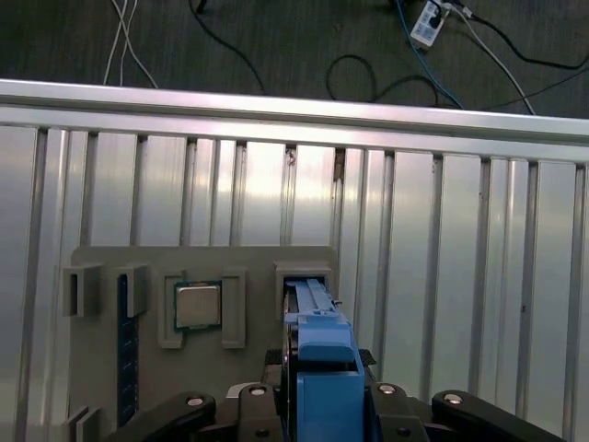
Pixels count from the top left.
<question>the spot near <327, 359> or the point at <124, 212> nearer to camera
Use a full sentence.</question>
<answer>From the camera's viewpoint, the closer of the spot near <327, 359> and the point at <124, 212> is the spot near <327, 359>.</answer>
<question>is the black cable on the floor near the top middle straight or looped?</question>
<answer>looped</answer>
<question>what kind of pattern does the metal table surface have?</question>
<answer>it has long parallel grooves running across it.</answer>
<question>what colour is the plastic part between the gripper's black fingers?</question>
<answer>it's light blue.</answer>
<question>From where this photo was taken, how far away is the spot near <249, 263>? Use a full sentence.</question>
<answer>Looking through the camera, the spot near <249, 263> is about 282 mm away.</answer>
